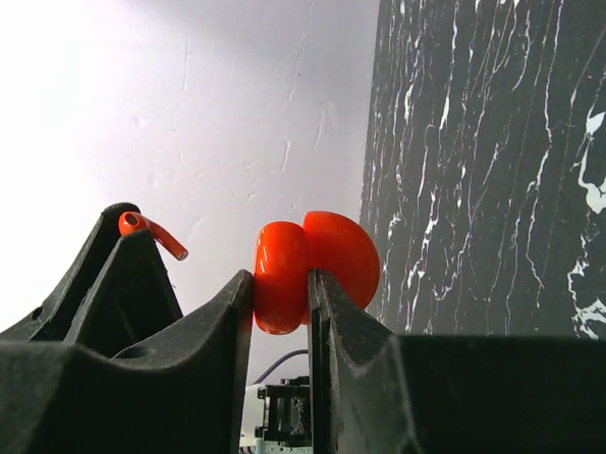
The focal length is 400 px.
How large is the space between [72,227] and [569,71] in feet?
2.737

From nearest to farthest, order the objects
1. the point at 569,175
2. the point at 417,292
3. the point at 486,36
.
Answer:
1. the point at 569,175
2. the point at 486,36
3. the point at 417,292

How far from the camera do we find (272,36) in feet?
2.244

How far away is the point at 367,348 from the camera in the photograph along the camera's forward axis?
0.241 feet

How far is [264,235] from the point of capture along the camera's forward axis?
0.144 metres

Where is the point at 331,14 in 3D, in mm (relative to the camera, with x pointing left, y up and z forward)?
(-48, 357, 673)

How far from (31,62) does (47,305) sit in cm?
68.8

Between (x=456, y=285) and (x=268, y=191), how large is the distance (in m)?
0.520

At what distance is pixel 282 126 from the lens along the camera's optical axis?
72.6cm

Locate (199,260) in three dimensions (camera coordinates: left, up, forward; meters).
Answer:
(0.208, -0.066, 0.804)

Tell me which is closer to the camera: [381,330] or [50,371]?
[50,371]

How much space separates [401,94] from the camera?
46.9 centimetres

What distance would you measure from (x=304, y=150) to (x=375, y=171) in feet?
0.583

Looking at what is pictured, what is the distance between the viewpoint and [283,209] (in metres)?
0.770

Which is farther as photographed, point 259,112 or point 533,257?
point 259,112

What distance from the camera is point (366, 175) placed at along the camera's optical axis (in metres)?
0.689

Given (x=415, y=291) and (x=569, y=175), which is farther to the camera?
(x=415, y=291)

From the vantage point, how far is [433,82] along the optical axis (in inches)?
14.09

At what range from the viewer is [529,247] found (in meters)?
0.197

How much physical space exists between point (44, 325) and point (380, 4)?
0.641m

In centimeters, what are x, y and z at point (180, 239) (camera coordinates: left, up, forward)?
(24.1, -2.5, 79.1)

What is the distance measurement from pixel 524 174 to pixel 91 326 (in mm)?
221

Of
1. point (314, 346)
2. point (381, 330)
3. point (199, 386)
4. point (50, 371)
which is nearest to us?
point (50, 371)
